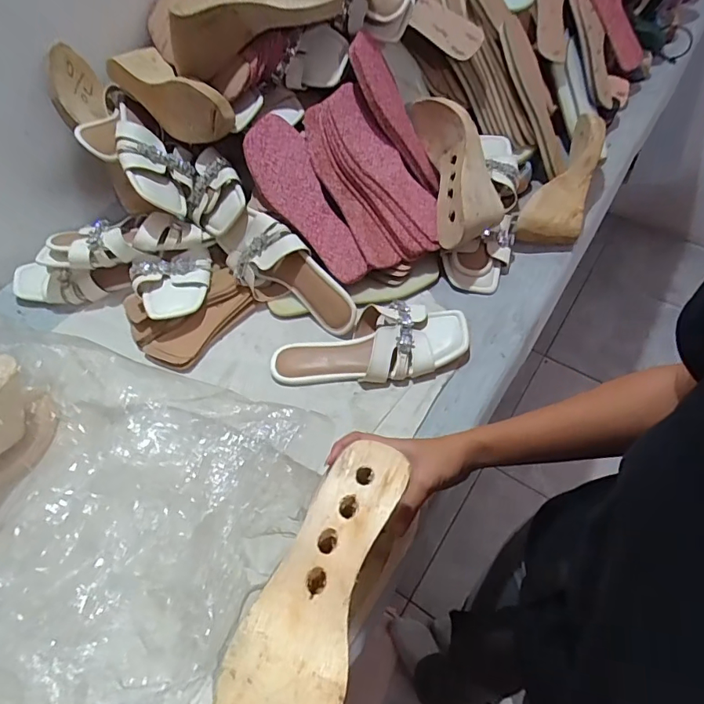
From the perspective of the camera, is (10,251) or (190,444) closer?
(190,444)

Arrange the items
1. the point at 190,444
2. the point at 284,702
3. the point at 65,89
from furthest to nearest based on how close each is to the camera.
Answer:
the point at 65,89 > the point at 190,444 > the point at 284,702

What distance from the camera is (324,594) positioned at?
0.340m

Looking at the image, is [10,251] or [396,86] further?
[10,251]

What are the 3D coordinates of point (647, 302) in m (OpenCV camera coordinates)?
(0.922, -0.155, 1.490)

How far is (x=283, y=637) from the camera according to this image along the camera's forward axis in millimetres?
327

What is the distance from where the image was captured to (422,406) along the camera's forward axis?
566mm

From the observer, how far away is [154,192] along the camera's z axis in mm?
610

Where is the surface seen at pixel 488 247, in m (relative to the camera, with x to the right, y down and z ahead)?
(0.187, -0.143, 0.655)

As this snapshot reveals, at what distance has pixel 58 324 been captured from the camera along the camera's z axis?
0.671m

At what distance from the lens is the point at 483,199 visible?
0.622 metres

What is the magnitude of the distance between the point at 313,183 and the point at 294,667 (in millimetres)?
532

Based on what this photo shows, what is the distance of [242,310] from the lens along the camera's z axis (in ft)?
2.130

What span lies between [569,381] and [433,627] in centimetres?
80.9

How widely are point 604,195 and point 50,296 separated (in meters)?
0.821

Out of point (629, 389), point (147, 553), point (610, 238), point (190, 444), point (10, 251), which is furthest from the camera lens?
point (610, 238)

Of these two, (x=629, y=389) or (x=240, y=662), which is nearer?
(x=240, y=662)

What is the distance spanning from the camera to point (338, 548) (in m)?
0.352

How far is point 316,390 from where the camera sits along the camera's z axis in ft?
1.907

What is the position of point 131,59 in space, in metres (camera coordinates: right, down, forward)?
(-0.293, -0.389, 0.635)

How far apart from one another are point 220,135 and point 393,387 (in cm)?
40.0

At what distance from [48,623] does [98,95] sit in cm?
63.3

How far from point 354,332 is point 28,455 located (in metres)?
0.405
